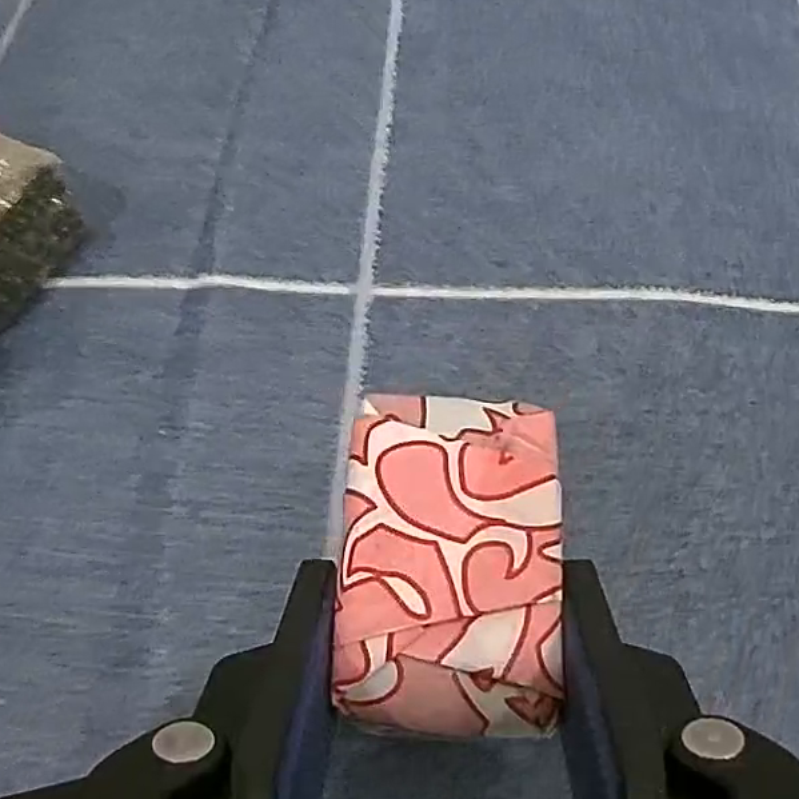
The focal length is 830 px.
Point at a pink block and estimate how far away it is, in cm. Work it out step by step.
Location: (446, 622)
Edge pixels: (340, 563), (559, 569)
Apparent size = sqrt((559 - 340)^2 + (569 - 563)^2) = 219 px
True size: about 2.9 cm
Distance = focal length * true size / apparent size = 830 * 2.9 / 219 = 11.0 cm
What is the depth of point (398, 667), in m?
0.10
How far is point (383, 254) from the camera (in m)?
0.17
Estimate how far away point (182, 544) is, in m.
0.14
